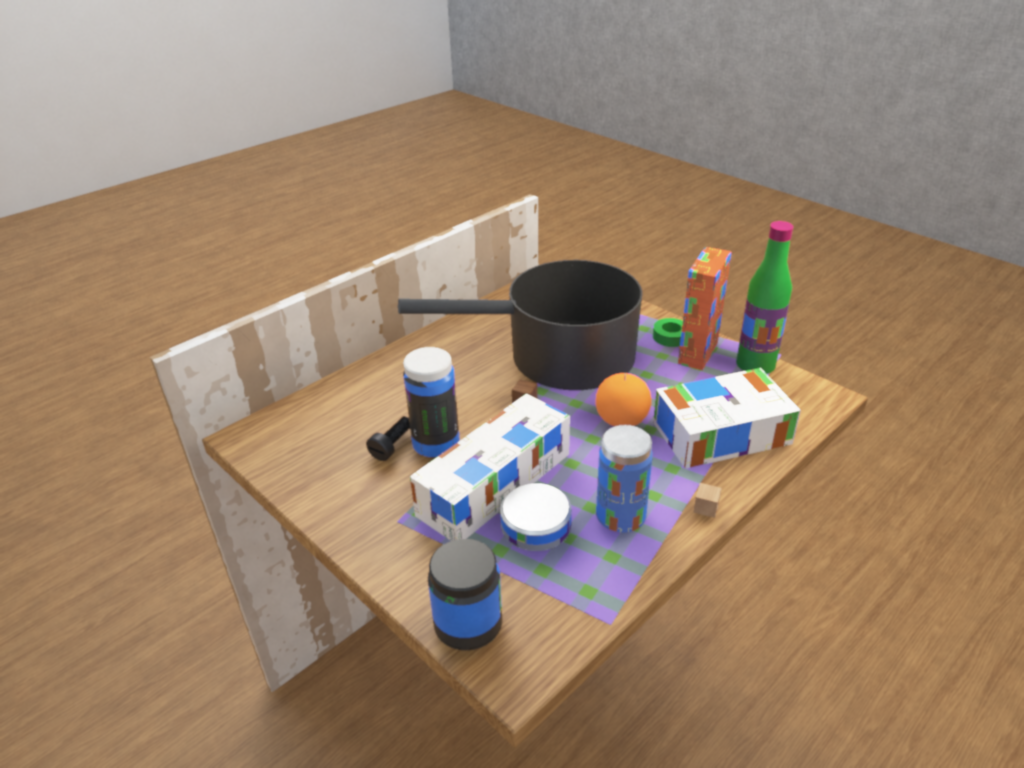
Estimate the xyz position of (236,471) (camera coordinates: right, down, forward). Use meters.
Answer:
(-0.369, 0.117, 1.067)

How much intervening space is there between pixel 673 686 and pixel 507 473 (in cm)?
79.3

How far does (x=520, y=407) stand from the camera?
1.050m

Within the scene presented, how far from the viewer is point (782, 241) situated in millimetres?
1094

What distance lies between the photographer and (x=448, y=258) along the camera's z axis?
1394 mm

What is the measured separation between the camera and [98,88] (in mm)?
3426

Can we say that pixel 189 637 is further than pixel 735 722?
Yes

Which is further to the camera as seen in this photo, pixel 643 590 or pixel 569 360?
pixel 569 360

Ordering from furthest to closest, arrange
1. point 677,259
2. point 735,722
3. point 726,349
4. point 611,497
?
point 677,259 → point 735,722 → point 726,349 → point 611,497

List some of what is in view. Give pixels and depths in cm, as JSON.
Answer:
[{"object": "jar", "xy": [623, 478], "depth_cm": 89.9}, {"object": "bolt", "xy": [386, 441], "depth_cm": 105.6}]

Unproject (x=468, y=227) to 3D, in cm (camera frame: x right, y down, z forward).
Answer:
(-7.6, -27.4, 139.8)

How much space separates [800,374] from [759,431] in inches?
8.43

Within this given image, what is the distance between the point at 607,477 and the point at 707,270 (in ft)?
1.287

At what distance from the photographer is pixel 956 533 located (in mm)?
1820

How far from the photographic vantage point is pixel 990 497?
1909 mm

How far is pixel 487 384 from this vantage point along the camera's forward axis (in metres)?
1.209

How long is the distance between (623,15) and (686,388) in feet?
9.963

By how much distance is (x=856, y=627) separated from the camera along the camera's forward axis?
5.325ft
